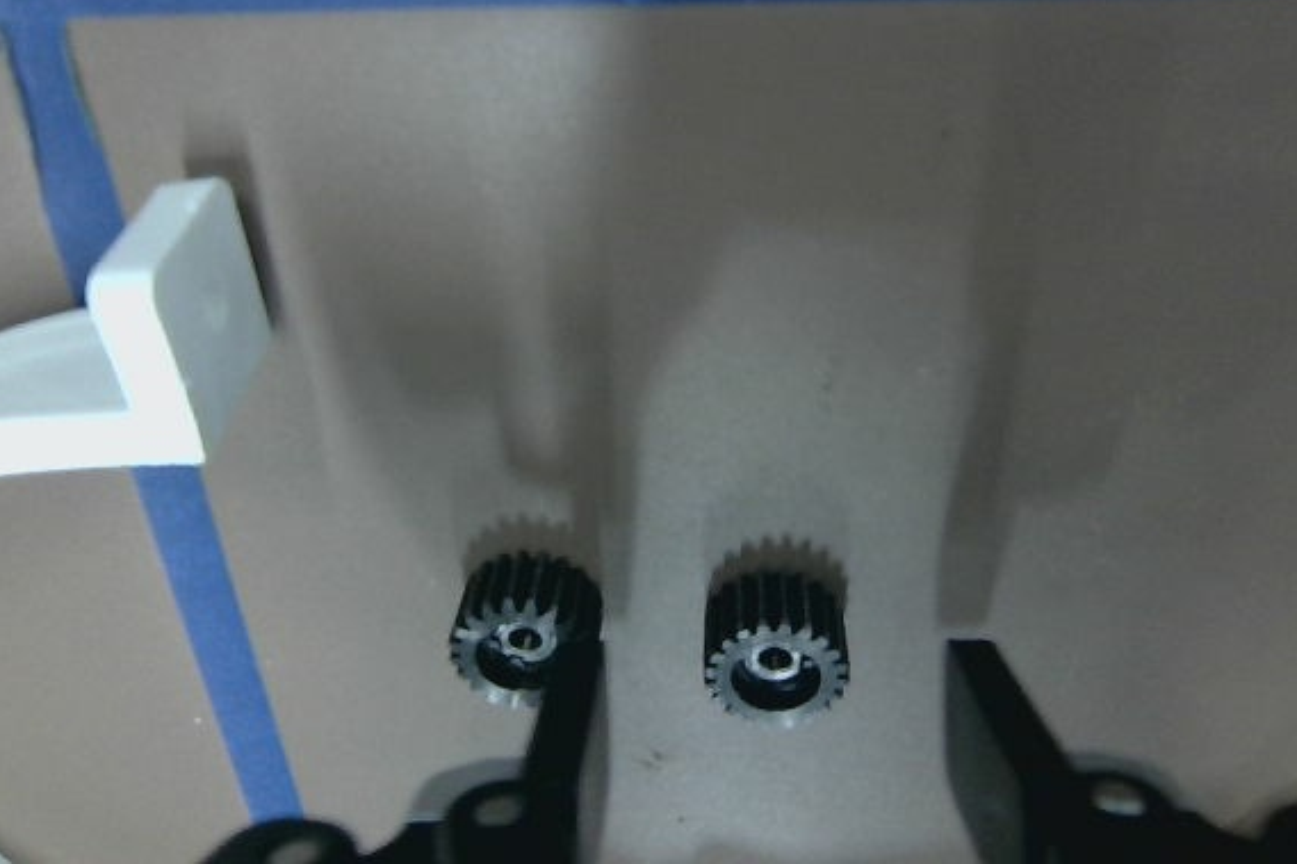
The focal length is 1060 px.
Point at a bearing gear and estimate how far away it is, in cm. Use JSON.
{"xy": [532, 602], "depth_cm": 15.2}
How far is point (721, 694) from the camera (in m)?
0.16
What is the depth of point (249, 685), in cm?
17.3
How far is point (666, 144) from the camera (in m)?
0.13
